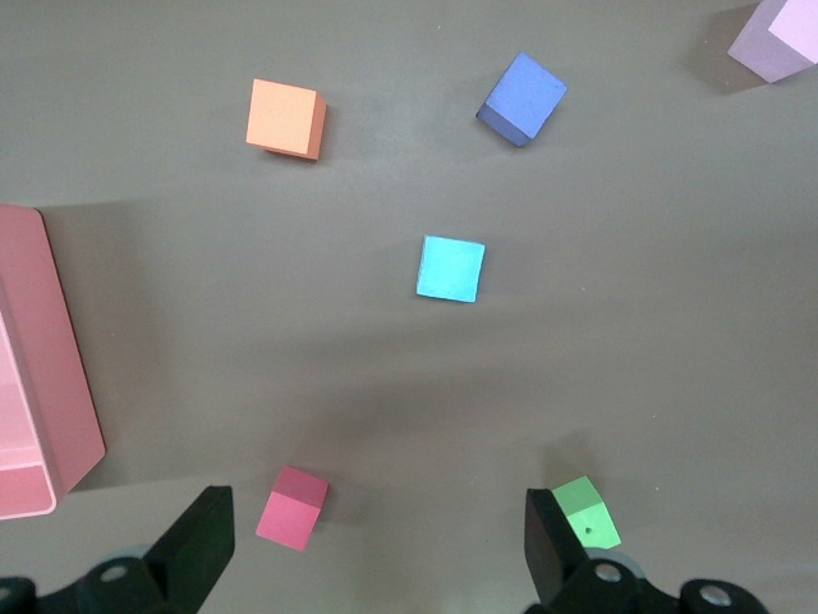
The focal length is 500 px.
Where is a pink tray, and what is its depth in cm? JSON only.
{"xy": [53, 444], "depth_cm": 50.5}
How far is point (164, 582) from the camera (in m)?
0.112
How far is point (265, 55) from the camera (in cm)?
51.7
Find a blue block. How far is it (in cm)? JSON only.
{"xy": [527, 92], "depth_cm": 47.1}
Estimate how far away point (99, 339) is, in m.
0.572
